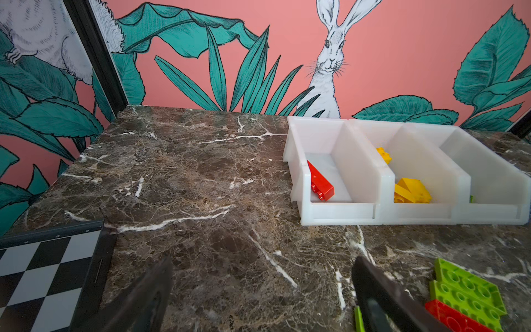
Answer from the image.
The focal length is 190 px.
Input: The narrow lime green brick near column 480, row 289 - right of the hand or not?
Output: Yes
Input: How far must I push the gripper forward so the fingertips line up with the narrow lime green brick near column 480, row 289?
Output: Around 0.074 metres forward.
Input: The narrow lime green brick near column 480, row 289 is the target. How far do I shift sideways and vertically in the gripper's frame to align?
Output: Go 0.274 metres right and 0.149 metres down.
